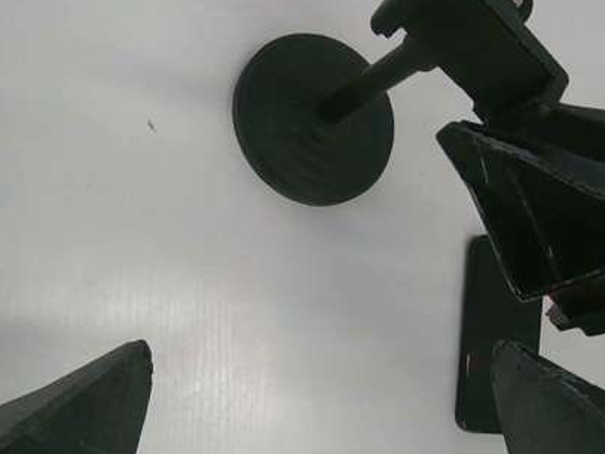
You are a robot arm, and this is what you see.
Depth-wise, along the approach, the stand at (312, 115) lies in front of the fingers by 23.4 centimeters.
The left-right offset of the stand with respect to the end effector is 0.8 centimeters to the left.
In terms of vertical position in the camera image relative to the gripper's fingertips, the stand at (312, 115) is further up.
